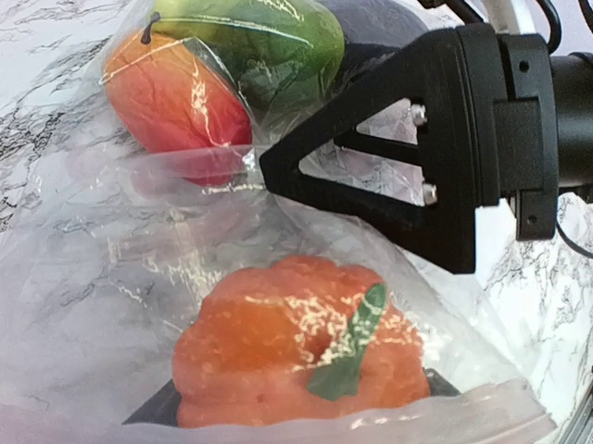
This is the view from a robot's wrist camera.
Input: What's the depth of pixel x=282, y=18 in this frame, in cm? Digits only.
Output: 13.6
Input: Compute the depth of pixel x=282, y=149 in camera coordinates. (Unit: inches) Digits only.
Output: 4.1
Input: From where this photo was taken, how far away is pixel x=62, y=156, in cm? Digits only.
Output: 13.8
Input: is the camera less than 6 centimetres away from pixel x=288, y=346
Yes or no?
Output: No.
